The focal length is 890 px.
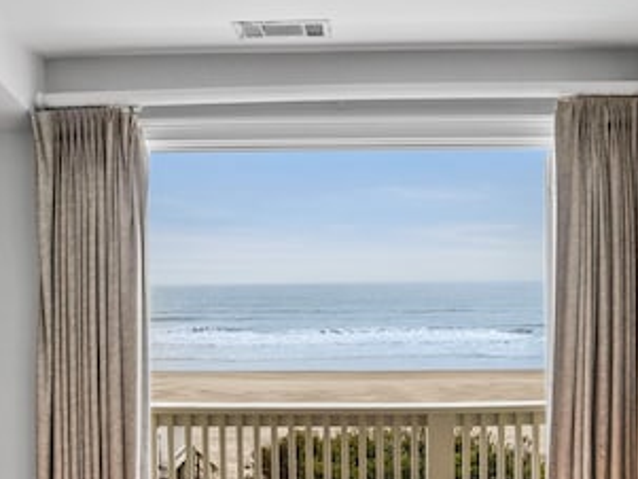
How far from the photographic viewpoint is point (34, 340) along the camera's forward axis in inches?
133

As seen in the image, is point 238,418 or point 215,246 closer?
point 238,418

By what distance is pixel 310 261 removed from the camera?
8471 millimetres

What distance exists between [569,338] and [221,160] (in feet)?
20.7

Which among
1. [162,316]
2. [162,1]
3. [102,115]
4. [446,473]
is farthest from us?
[162,316]

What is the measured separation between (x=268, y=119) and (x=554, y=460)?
166 centimetres

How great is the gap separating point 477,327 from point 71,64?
5.62 meters

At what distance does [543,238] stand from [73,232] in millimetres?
1776

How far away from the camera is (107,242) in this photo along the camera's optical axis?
3286 millimetres

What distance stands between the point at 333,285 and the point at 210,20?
560 cm

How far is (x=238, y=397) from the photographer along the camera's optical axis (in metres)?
5.31

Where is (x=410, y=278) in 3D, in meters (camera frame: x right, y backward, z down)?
(0.86, -8.28, 0.37)

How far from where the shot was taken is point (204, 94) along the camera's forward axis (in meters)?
3.32

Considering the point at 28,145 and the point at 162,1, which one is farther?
the point at 28,145

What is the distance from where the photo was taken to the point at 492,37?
126 inches

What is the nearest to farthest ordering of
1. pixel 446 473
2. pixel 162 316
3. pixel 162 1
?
1. pixel 162 1
2. pixel 446 473
3. pixel 162 316

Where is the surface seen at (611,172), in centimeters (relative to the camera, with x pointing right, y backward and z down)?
(107, -321, -24)

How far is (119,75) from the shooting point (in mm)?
3429

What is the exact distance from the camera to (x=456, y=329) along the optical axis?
8296mm

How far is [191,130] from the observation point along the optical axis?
11.2 feet

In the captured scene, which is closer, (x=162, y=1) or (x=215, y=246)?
(x=162, y=1)

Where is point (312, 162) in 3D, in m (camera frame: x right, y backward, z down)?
(-0.06, -8.77, -0.75)

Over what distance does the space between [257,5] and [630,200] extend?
150cm
